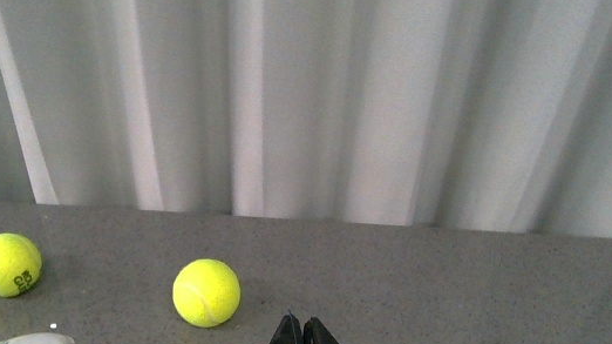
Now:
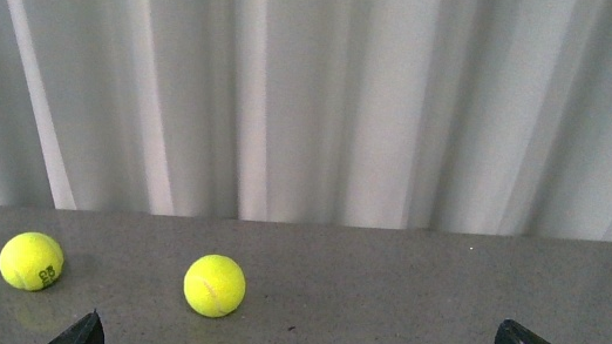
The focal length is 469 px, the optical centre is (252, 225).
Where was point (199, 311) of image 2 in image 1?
[190, 321]
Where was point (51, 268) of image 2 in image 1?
[27, 273]
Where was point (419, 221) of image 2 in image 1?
[425, 216]
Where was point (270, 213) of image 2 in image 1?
[266, 208]
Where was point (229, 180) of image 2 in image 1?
[222, 173]
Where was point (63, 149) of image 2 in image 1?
[43, 141]
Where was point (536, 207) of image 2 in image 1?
[549, 202]
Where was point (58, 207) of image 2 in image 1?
[38, 201]
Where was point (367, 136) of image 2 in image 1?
[371, 127]
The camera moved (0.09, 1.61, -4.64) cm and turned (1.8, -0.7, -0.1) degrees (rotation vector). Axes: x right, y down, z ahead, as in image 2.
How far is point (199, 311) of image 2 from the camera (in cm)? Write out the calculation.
In image 1: (190, 321)
Lens distortion: small
Without the rotation = (190, 321) rotated by (-1.8, 0.7, 0.1) degrees = (195, 336)
Disparity in y = 336 − 311 = 25 px
Pixels from centre = 336 − 225 = 111 px
Depth = (focal length × move down − pixels from centre × move ahead) ÷ disparity = (469 × 1.61 − 111 × (-4.64)) ÷ 25 = (755.09 − (-515.04)) ÷ 25 = 1270.13 ÷ 25 = 50.8 cm
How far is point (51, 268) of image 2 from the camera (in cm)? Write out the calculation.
In image 1: (27, 273)
Lens distortion: small
Without the rotation = (27, 273) rotated by (-1.8, 0.7, 0.1) degrees = (33, 287)
Disparity in y = 287 − 268 = 19 px
Pixels from centre = 287 − 225 = 62 px
Depth = (focal length × move down − pixels from centre × move ahead) ÷ disparity = (469 × 1.61 − 62 × (-4.64)) ÷ 19 = (755.09 − (-287.68)) ÷ 19 = 1042.77 ÷ 19 = 54.9 cm
